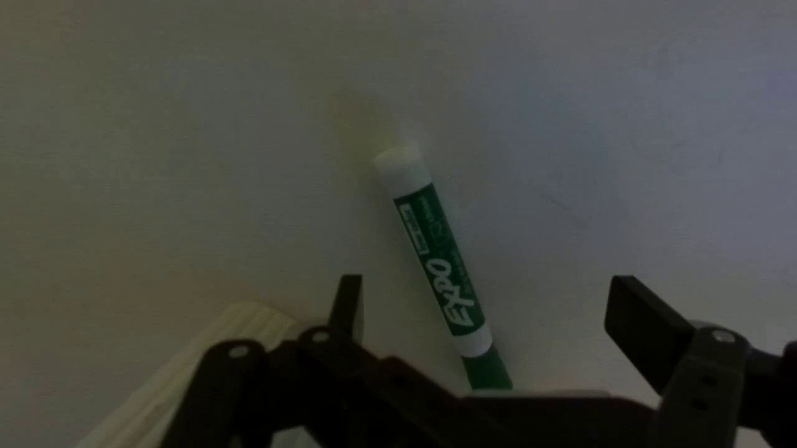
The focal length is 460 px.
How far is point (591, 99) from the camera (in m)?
0.173
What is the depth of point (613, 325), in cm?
15.5
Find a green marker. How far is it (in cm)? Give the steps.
Position in the image: (400, 163)
Endpoints: (428, 278), (463, 263)
Size in the image = √((463 − 428)² + (278 − 263)²) = 38 px
Actual size ≈ 1.6 cm
Depth = focal length × actual size ÷ size in the image = 460 × 1.6 ÷ 38 = 19.4 cm
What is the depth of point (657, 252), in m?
0.188
